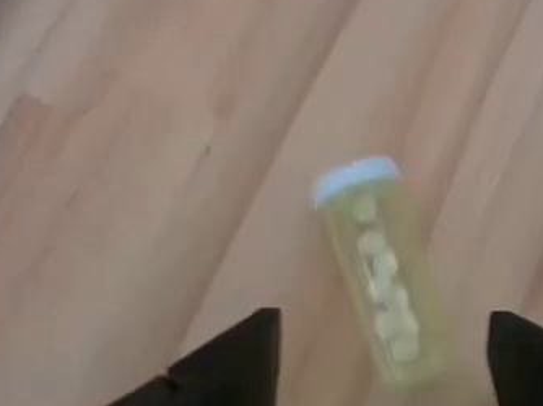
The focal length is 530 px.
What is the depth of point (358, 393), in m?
0.152
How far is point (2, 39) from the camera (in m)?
0.181
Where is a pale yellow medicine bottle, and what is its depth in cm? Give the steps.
Position in the image: (386, 283)
Opposite edges: (348, 166), (428, 380)
Size in the image = √((428 - 348)² + (380 - 166)²) = 228 px
Actual size ≈ 7.0 cm
Distance = focal length × actual size / size in the image = 530 × 7.0 / 228 = 16.3 cm
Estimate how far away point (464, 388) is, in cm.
15.2
